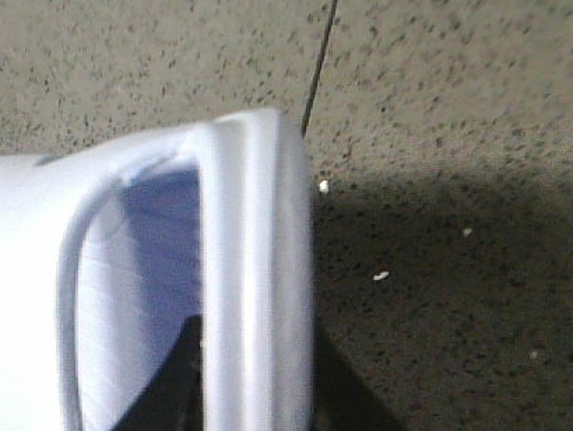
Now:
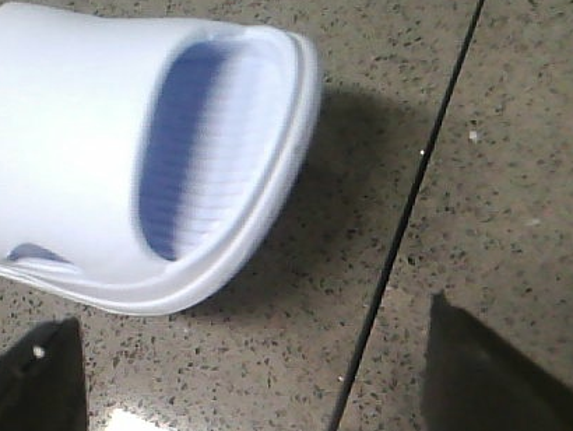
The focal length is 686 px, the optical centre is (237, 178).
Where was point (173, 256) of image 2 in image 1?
out of view
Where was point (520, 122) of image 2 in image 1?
[366, 166]
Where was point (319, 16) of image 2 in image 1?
[182, 86]
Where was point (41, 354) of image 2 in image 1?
on the gripper
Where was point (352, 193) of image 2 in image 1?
hidden
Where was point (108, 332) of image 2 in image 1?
out of view
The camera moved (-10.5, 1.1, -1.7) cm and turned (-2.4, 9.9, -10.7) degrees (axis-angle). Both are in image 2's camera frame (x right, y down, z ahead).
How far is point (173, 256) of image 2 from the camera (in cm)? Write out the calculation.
In image 1: out of view, so can't triangulate
Estimated depth ≈ 21.3 cm
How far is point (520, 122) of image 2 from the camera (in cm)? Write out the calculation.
In image 1: (366, 166)
Lens distortion: small
Corrected for the turn = (366, 166) rotated by (2.4, -9.9, 10.7) degrees = (249, 151)
Parallax in x = 249 - 520 = -271 px
Pixels from centre = 249 - 237 = 12 px
Depth = (focal length · move right - pixels from centre · move ahead) / parallax = (686 · (-10.5) - 12 · (-1.7)) / (-271) = (-7203 - (-20.4)) / (-271) = -7182.6 / (-271) = 26.5 cm
